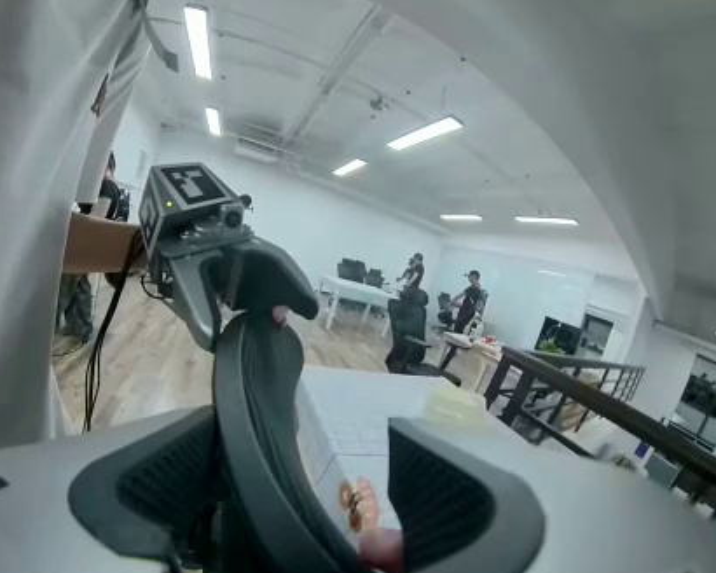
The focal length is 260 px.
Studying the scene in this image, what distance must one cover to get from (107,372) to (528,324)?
6225 millimetres

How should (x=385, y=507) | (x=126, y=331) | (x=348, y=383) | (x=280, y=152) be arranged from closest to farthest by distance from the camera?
(x=385, y=507) → (x=348, y=383) → (x=126, y=331) → (x=280, y=152)

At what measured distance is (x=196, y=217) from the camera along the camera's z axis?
0.647 ft

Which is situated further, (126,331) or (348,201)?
(348,201)

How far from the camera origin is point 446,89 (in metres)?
2.953

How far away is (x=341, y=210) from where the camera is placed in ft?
18.781

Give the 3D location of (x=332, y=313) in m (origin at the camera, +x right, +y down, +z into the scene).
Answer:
(-0.388, 0.424, 4.099)

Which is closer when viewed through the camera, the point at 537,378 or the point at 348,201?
the point at 537,378

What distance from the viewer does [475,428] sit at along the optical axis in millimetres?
887

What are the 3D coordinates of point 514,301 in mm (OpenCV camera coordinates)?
(3209, 287, 5218)

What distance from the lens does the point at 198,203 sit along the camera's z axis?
196 mm

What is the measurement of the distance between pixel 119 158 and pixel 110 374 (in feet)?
12.619

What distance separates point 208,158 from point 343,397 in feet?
19.058

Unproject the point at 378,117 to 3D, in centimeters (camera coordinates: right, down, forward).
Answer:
(41.0, -270.1, 391.0)

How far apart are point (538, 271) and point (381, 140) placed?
392.2cm

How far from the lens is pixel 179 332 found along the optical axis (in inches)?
90.01

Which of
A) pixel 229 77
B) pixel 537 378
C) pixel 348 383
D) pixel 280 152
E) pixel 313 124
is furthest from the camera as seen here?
pixel 280 152

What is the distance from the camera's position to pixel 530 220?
4763 mm

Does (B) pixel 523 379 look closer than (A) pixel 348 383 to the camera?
No

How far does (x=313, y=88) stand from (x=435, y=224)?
416.1cm

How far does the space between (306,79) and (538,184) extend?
14.592ft

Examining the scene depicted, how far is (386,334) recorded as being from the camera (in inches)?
194.72

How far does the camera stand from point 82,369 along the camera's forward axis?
3.762 feet
